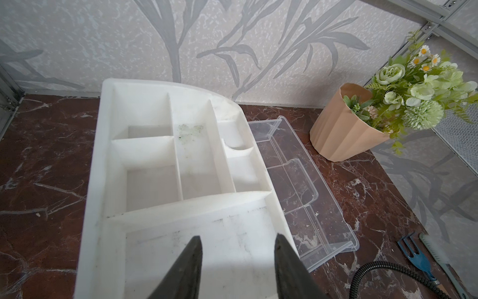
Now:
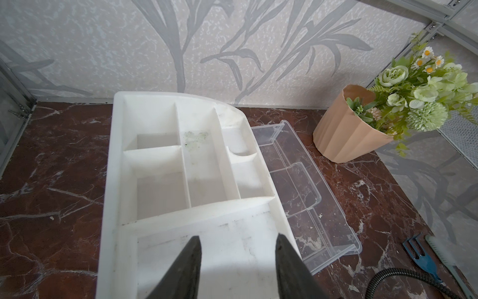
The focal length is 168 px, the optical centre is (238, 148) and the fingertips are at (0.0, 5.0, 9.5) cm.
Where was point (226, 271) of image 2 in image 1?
[221, 268]
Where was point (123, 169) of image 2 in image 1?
[111, 159]
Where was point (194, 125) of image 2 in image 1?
[188, 118]
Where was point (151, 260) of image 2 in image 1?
[141, 256]
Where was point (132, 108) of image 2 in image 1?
[122, 96]
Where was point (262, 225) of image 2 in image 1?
[257, 221]
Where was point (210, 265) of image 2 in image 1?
[204, 262]
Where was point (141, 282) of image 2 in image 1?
[128, 280]
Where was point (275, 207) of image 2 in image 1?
[272, 202]
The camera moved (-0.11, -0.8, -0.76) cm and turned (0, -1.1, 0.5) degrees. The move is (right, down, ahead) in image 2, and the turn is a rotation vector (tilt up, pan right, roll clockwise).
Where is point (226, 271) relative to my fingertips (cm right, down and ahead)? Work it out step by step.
In image 1: (221, 268)
Lens distortion: small
Without the rotation = (221, 268) rotated by (0, 1.1, -0.5) degrees = (225, 268)
Disparity in y = 268 - 271 = -3 px, too small to triangulate
Depth by eye: about 17.4 cm
Right of the camera: about -1.2 cm
Down from the camera: about 11.9 cm
From the fingertips = (right, down, depth) - fingertips = (-1.2, 11.9, 17.4) - (0.0, 5.0, 9.5) = (-1.2, 6.9, 7.9) cm
Between the fingers? no
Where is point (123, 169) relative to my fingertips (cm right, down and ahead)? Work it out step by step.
In image 1: (111, 159)
Lens distortion: small, but non-square pixels can throw off triangulation
Depth by eye: about 15.0 cm
Right of the camera: about -10.2 cm
Down from the camera: about 1.7 cm
From the fingertips = (right, down, depth) - fingertips = (-10.2, 1.7, 15.0) - (0.0, 5.0, 9.5) = (-10.2, -3.3, 5.5) cm
Between the fingers? no
